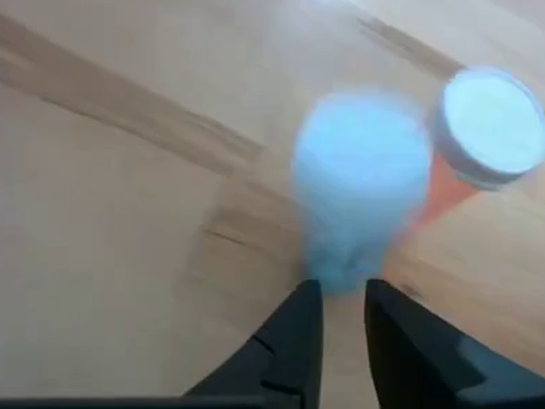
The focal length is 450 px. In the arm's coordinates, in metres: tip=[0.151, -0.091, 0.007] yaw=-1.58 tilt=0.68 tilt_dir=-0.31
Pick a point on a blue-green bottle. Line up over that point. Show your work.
Blue-green bottle: pixel (353, 175)
Spot straight below the gripper: (323, 312)
Error right in the picture ≈ -0.010 m, ignoring height (the point only appears right of the landing spot because of the viewpoint)
Error up in the picture ≈ 0.020 m
Picture right, in the arm's axes = (cos(yaw), sin(yaw)) = (cos(-1.58), sin(-1.58)) = (-0.009, -1.000)
Picture up, in the arm's axes = (-sin(yaw), cos(yaw)) = (1.000, -0.009)
Move = error right × picture right + error up × picture up = -0.010 × (-0.009, -1.000) + 0.020 × (1.000, -0.009) = (0.020, 0.010) m
New position = tip + move = (0.151, -0.091) + (0.020, 0.010) = (0.171, -0.081) m
Length of the move = √(0.020² + 0.010²) = 0.022 m
Lined up already (within 0.02 m)? 0.022 ≥ 0.02, so no
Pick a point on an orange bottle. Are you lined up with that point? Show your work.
Orange bottle: pixel (486, 134)
Spot straight below the gripper: (323, 312)
Error right in the picture ≈ 0.019 m
Error up in the picture ≈ 0.031 m
Picture right, in the arm's axes = (cos(yaw), sin(yaw)) = (cos(-1.58), sin(-1.58)) = (-0.009, -1.000)
Picture up, in the arm's axes = (-sin(yaw), cos(yaw)) = (1.000, -0.009)
Move = error right × picture right + error up × picture up = 0.019 × (-0.009, -1.000) + 0.031 × (1.000, -0.009) = (0.031, -0.019) m
New position = tip + move = (0.151, -0.091) + (0.031, -0.019) = (0.182, -0.110) m
Length of the move = √(0.031² + (-0.019)²) = 0.036 m
Lined up (within 0.02 m)? 0.036 ≥ 0.02, so no
